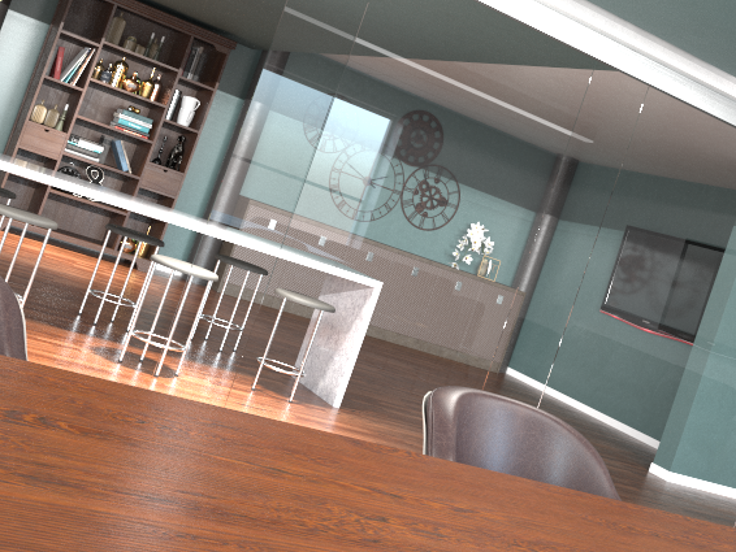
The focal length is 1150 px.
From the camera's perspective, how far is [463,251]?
4.32m

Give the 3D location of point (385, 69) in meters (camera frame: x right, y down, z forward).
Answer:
(0.06, -0.73, 4.05)

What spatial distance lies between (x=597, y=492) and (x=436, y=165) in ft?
7.41

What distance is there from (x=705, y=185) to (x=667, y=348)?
0.71 m

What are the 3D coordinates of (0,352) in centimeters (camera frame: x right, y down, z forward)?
(-49, 10, 158)

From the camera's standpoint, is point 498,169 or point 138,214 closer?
point 498,169

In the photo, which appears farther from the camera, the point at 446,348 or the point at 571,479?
the point at 446,348

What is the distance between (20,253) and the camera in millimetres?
7916

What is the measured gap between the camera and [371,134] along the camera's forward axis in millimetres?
4071

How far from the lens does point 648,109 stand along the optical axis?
4560 millimetres

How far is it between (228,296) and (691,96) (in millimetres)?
2069

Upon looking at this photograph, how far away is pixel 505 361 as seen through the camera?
4.50m

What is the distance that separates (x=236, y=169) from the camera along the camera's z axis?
390 cm

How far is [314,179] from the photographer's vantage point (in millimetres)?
4017

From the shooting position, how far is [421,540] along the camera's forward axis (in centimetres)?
118

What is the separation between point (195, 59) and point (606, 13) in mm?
5540

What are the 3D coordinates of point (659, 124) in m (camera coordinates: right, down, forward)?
(1.19, -0.62, 4.60)

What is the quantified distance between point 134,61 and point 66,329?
418 centimetres

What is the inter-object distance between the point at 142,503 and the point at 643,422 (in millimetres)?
4110

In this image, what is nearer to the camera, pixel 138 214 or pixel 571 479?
pixel 571 479

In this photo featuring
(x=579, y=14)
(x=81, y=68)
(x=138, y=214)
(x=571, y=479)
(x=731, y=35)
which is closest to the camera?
(x=571, y=479)

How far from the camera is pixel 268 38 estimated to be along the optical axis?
343 inches

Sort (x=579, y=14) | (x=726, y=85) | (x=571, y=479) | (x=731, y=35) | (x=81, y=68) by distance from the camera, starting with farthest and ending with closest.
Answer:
(x=81, y=68) > (x=726, y=85) > (x=579, y=14) > (x=731, y=35) > (x=571, y=479)
